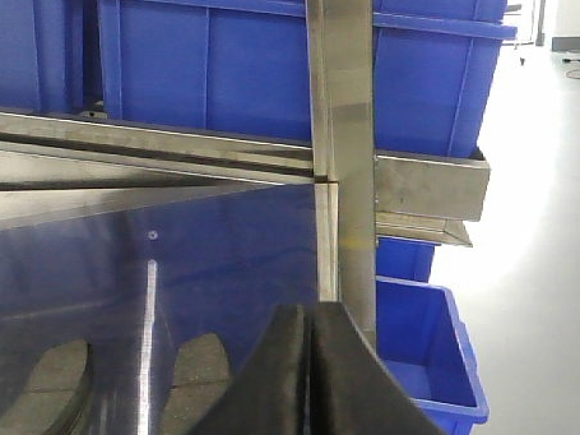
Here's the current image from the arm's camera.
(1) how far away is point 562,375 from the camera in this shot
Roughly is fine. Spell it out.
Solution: Sixty-three inches.
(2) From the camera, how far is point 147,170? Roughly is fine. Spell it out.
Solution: Twenty-seven inches.
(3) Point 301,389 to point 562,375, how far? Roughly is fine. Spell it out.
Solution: Sixty-seven inches.
